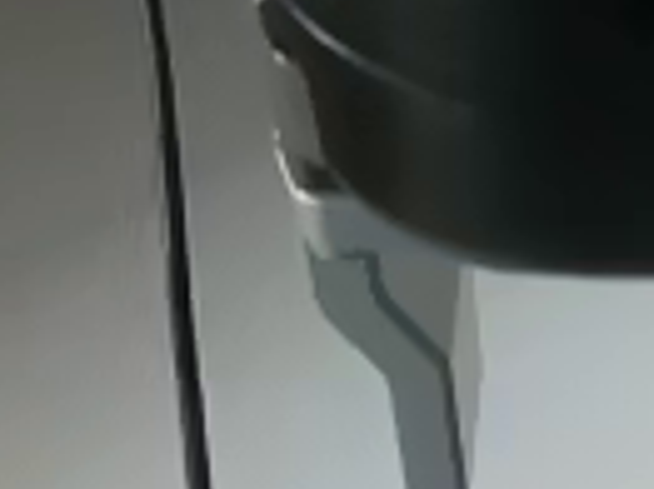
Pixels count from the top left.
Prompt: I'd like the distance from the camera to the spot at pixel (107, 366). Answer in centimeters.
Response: approx. 144.8 cm

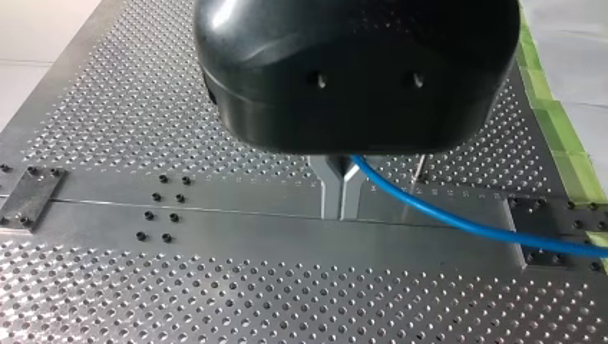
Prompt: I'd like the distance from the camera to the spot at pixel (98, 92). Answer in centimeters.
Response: approx. 68.9 cm

